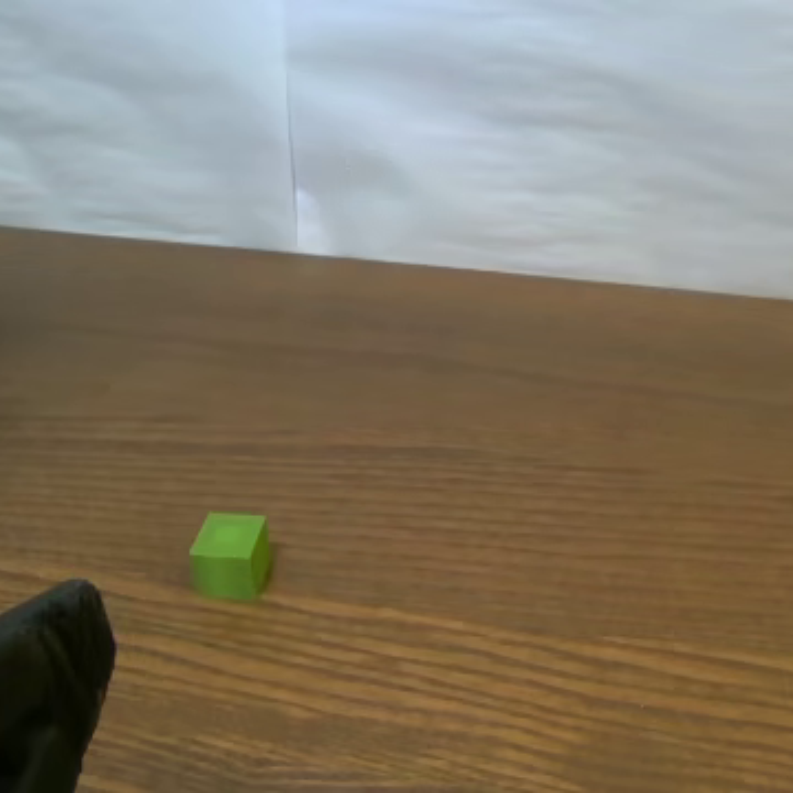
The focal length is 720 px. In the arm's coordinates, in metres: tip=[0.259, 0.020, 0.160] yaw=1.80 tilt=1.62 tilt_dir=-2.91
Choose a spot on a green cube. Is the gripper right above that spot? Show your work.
Green cube: pixel (232, 553)
Going straight down, the gripper lands: below the picture
Gap right in the picture: about -0.103 m
Gap up in the picture: about 0.152 m
Picture right, in the arm's axes = (cos(yaw), sin(yaw)) = (cos(1.80), sin(1.80)) = (-0.227, 0.974)
Picture up, in the arm's axes = (-sin(yaw), cos(yaw)) = (-0.974, -0.227)
Move = gap right * picture right + gap up * picture up = -0.103 * (-0.227, 0.974) + 0.152 * (-0.974, -0.227) = (-0.125, -0.135) m
New position = tip + move = (0.259, 0.020) + (-0.125, -0.135) = (0.134, -0.115) m
Length of the move = sqrt((-0.125)^2 + (-0.135)^2) = 0.184 m
Lined up (within 0.02 m)? 0.184 >= 0.02, so no
